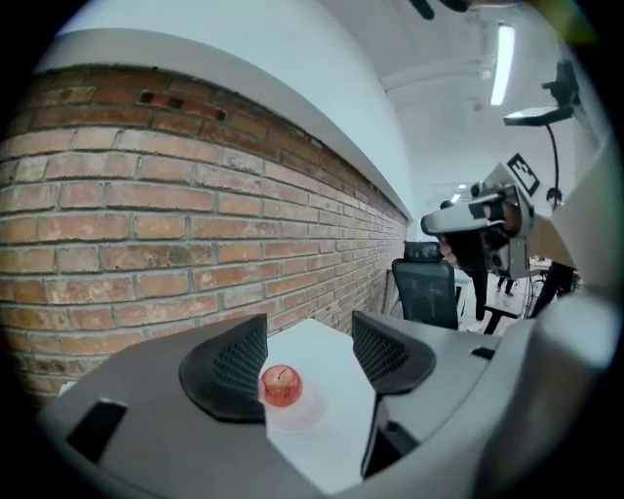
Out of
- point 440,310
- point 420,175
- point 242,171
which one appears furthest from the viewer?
point 420,175

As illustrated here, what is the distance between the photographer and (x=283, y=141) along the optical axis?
1.324ft

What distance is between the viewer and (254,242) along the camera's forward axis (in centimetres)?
37.1

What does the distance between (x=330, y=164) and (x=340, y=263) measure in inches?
17.82

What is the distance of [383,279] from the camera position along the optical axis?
50.40 inches

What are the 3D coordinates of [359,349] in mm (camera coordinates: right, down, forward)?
(32, 67, 83)

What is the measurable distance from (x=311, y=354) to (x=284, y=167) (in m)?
0.55

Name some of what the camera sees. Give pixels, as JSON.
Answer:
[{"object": "apple", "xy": [281, 386]}, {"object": "plate", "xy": [304, 415]}]

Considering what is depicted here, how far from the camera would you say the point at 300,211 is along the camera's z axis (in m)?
0.48

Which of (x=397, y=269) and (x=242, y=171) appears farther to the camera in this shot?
(x=397, y=269)

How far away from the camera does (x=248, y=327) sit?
7.1cm

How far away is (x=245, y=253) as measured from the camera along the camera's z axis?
35.4cm

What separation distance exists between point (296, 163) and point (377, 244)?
892 millimetres

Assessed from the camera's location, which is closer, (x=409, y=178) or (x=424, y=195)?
(x=409, y=178)

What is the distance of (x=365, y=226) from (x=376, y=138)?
1.708 feet

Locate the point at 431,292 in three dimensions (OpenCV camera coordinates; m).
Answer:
(0.765, 0.286, 0.753)

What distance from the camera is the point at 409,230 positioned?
233.6 cm

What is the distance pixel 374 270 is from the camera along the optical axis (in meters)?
1.07
